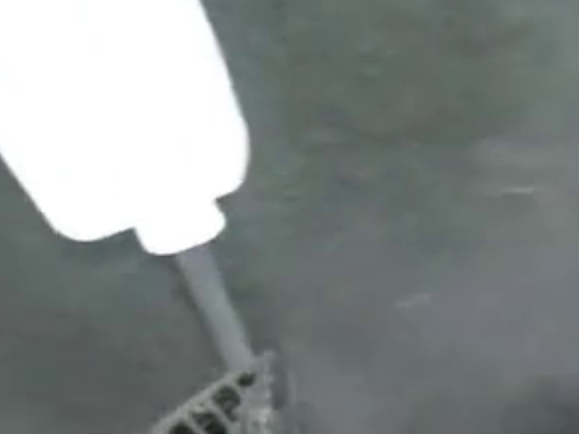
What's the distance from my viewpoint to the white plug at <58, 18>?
Roughly 13.7 cm.
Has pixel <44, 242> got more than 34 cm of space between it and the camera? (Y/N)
N
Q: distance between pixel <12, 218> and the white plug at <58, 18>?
About 3.4 cm, straight-line.
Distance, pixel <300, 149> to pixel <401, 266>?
Best guess: 2.6 cm.
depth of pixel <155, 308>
Looks like 15.5 cm.
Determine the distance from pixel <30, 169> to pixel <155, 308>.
Close to 3.0 cm.
